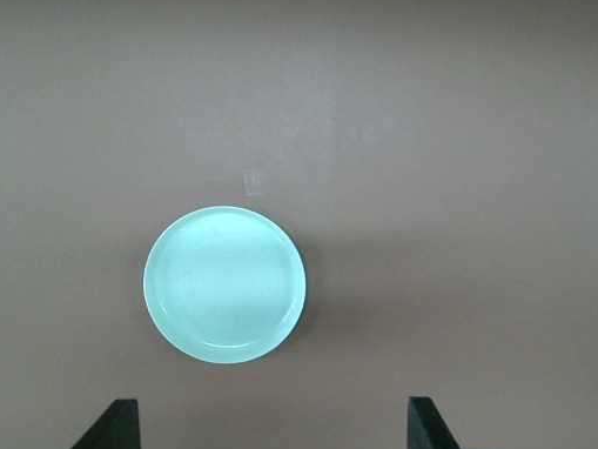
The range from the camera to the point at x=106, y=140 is 51.5 cm.
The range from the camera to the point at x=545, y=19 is 51.1 cm.
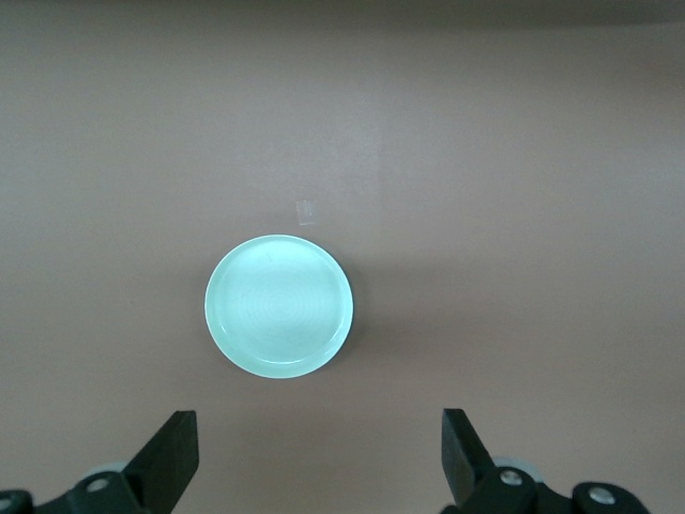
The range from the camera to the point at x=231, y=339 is 53.3 cm.
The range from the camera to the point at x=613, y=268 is 53.7 cm.
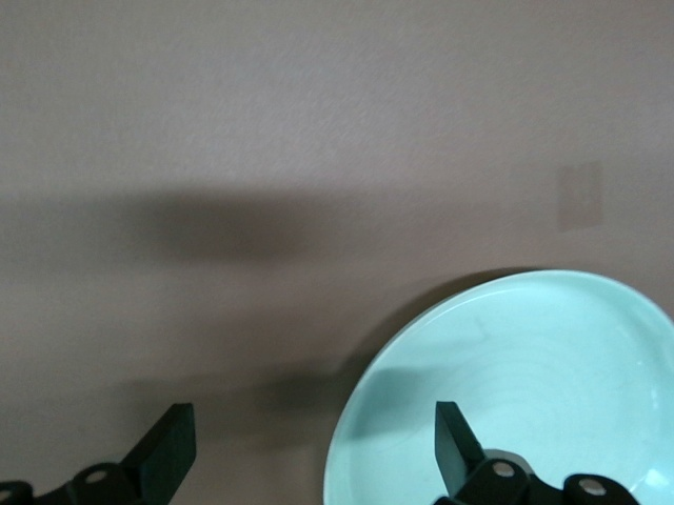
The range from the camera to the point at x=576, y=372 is 19.7 cm.
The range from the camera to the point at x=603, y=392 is 20.2 cm.
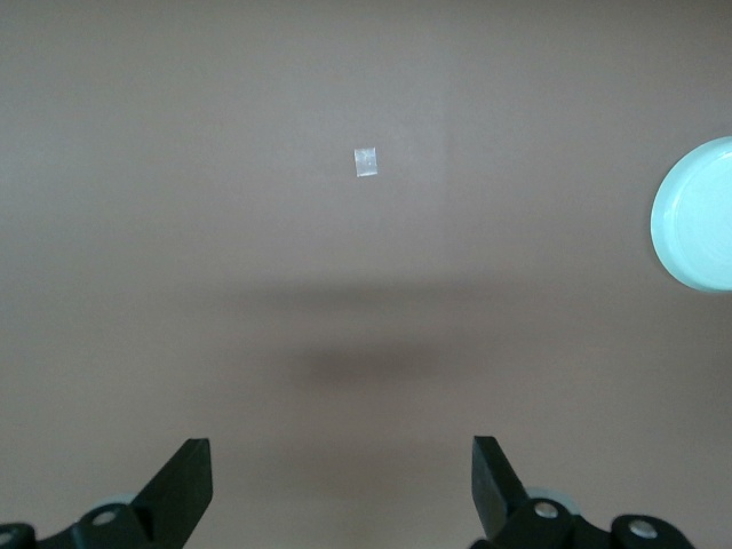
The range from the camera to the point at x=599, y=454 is 56.1 cm.
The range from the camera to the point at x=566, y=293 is 52.8 cm.
